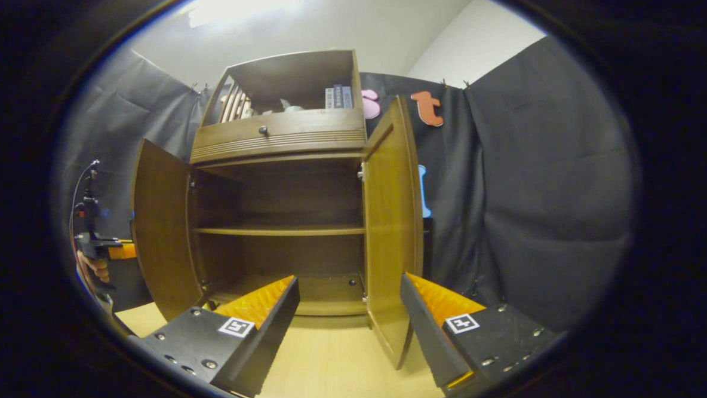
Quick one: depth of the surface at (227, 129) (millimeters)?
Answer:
About 427 mm.
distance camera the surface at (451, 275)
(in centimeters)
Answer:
About 81.3 cm.
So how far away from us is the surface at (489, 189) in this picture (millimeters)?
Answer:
About 809 mm.
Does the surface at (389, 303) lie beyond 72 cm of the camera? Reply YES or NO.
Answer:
NO.
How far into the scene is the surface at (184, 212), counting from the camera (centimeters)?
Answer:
About 38.0 cm.
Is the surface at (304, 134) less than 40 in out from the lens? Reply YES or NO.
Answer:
YES.
